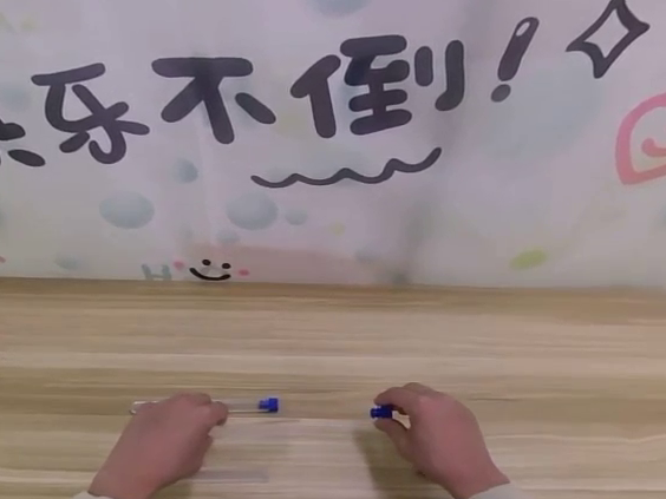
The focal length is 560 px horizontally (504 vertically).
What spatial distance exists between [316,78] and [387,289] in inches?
14.14

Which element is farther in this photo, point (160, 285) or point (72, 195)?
point (160, 285)

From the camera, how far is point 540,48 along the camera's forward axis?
535 mm

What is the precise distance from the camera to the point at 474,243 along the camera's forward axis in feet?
2.33

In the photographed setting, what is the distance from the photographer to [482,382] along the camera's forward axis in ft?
2.14

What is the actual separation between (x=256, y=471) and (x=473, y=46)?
0.49 m

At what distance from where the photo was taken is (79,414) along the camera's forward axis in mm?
587

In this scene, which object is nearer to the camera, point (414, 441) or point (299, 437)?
point (414, 441)

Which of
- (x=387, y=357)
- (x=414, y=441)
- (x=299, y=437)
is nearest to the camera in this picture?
(x=414, y=441)

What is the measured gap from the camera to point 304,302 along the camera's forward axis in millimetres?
738

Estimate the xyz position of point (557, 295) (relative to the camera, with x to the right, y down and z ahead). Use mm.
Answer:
(300, 70, 780)

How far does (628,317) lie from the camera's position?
760 millimetres

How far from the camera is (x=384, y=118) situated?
557 mm

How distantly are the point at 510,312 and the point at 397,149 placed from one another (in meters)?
0.31

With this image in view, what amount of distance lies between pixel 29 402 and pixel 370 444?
376 mm

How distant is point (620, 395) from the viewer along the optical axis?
0.66 metres

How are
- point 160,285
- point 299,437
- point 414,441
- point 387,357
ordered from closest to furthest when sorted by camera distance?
1. point 414,441
2. point 299,437
3. point 387,357
4. point 160,285

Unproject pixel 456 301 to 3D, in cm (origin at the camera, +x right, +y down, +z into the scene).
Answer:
(16.2, 7.8, 75.8)

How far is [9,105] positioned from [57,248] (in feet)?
0.77

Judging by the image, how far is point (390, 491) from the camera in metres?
0.55

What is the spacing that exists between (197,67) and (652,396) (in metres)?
0.64

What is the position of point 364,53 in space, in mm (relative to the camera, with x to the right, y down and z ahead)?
(26, -186, 505)

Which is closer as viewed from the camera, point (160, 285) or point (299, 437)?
point (299, 437)
